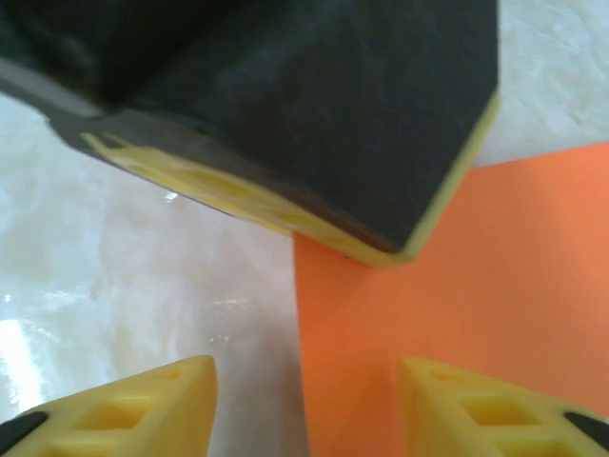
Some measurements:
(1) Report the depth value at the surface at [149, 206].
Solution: 13.9 centimetres
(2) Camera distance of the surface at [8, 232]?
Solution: 12.8 centimetres
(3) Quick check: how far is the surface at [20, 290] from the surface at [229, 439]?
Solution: 8.4 centimetres
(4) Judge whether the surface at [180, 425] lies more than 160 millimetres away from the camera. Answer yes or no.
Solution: no
